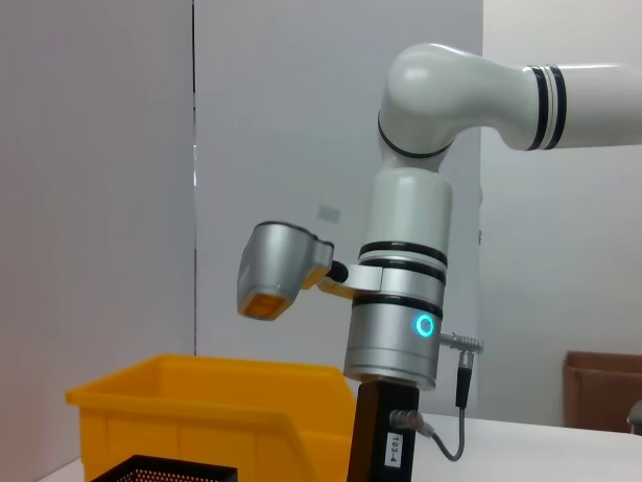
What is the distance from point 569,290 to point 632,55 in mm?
932

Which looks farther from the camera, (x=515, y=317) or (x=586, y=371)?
(x=515, y=317)

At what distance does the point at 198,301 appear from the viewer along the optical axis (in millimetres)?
927

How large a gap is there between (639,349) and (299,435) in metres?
2.443

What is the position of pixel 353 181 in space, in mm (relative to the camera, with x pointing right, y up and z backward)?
(44, 81, -868)

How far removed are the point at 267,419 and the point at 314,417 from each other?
13.0 cm

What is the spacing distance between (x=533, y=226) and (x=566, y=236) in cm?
13.0

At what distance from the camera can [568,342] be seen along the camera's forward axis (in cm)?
257.5

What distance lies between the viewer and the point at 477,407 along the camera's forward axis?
33.45 inches

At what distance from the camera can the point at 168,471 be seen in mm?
388

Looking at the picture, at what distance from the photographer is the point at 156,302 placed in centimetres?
82.7

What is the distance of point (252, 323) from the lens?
908 millimetres

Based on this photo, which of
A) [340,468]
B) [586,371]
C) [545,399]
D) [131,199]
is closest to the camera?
[340,468]

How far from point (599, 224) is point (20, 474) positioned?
242.1 centimetres

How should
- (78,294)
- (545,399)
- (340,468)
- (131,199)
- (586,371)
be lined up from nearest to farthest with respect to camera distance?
1. (340,468)
2. (78,294)
3. (131,199)
4. (586,371)
5. (545,399)

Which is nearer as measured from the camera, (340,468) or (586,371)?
(340,468)

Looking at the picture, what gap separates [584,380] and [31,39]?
2176 millimetres

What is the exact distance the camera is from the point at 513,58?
2571 mm

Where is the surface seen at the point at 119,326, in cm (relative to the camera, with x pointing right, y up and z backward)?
(-23.7, -10.1, -75.0)

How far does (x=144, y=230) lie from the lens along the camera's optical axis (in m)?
0.799

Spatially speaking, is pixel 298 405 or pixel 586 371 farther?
pixel 586 371

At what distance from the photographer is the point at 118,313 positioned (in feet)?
2.452

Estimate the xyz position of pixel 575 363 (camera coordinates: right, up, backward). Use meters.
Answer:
(0.979, -0.471, -2.468)
